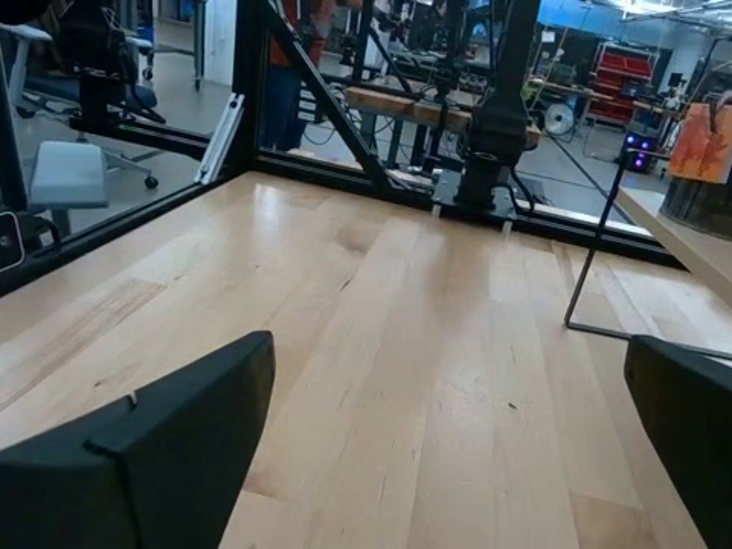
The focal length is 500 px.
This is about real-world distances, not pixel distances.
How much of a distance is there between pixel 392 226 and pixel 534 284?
0.656ft

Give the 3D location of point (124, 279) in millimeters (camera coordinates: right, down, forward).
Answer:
(-204, 5, 439)

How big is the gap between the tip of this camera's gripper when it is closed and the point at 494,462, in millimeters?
233

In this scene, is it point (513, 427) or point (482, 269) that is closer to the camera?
point (513, 427)

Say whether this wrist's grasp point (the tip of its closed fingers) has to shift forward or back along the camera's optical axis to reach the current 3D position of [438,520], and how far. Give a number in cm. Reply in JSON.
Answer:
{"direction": "forward", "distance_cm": 15.7}

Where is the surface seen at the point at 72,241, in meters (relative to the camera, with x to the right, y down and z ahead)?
(-0.270, -0.030, 0.482)

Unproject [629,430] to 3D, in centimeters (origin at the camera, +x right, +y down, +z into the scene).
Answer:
(19.7, 11.7, 35.4)

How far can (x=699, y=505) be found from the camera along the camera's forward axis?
0.080 m

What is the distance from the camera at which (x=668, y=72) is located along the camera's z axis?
10.292ft

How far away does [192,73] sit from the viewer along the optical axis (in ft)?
11.653

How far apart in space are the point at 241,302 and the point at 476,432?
22.4 centimetres

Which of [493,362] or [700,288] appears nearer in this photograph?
[493,362]

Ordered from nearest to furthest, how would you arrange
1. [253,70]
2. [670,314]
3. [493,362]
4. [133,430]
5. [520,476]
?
[133,430]
[520,476]
[493,362]
[670,314]
[253,70]

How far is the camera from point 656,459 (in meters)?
0.329

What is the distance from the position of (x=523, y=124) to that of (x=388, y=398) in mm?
473

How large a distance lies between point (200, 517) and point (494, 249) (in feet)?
1.961

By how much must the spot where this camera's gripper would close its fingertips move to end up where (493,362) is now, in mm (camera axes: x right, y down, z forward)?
(88, 55, 302)

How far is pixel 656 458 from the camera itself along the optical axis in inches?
13.02

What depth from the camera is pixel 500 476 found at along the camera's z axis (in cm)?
29.9

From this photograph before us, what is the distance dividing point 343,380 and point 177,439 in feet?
0.961

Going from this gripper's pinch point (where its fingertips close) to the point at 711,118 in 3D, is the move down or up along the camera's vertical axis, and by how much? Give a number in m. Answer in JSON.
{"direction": "up", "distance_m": 0.132}

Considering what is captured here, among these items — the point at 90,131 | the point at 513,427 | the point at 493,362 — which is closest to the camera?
the point at 513,427

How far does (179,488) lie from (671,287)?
69.0 centimetres

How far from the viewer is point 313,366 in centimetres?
37.0

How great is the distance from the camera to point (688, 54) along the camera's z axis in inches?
121.62

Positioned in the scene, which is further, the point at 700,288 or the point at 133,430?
the point at 700,288

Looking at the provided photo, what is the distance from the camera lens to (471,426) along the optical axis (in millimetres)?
336
